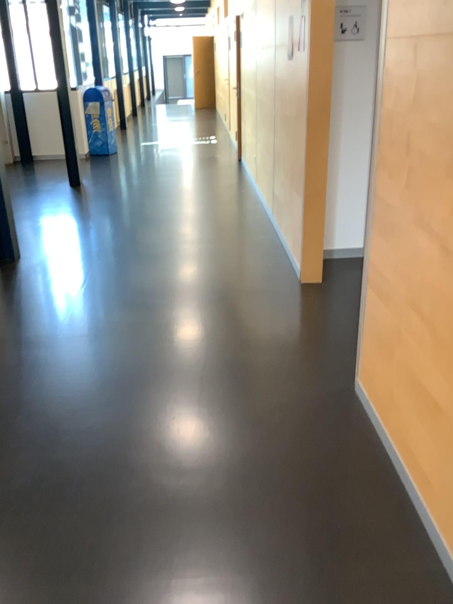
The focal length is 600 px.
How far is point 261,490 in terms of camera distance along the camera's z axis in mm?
2281

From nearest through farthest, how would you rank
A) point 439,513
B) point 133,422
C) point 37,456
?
point 439,513, point 37,456, point 133,422

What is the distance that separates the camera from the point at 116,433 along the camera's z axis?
265 cm

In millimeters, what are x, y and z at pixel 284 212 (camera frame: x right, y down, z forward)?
(468, -729, 4964)

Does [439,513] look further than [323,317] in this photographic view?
No

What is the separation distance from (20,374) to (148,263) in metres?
1.86

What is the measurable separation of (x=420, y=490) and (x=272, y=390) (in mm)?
1056

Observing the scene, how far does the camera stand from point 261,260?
4.83 metres

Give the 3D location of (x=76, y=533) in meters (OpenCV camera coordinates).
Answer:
(-0.52, 0.81, 2.09)

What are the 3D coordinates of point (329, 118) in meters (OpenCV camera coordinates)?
(0.73, -1.30, 4.36)

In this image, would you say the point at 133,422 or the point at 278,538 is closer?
the point at 278,538

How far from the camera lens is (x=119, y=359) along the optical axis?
330 cm

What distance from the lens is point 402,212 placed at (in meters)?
2.21

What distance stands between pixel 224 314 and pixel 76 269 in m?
1.48

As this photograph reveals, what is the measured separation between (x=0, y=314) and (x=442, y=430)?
296cm

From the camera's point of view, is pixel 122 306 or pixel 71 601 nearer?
pixel 71 601

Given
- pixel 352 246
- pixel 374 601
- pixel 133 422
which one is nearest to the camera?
pixel 374 601

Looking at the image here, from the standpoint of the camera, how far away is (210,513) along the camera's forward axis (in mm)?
2171

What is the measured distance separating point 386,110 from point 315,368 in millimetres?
1407

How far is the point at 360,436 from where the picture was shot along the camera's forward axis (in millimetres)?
2576

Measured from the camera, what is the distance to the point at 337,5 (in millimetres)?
4191

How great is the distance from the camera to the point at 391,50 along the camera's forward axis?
2.20 metres

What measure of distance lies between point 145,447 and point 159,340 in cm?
105
